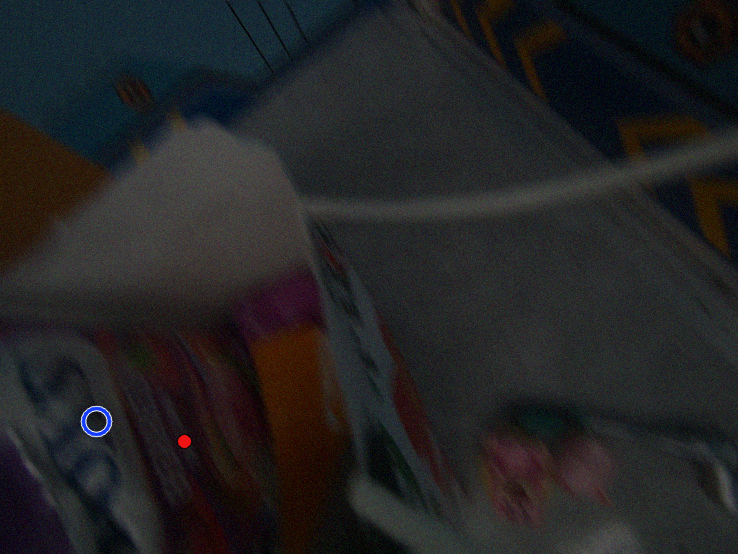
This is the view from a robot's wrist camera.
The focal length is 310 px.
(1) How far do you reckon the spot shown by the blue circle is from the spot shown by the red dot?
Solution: 2.6 cm
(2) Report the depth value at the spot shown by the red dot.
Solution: 10.5 cm
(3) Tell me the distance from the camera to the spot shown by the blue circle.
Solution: 9.3 cm
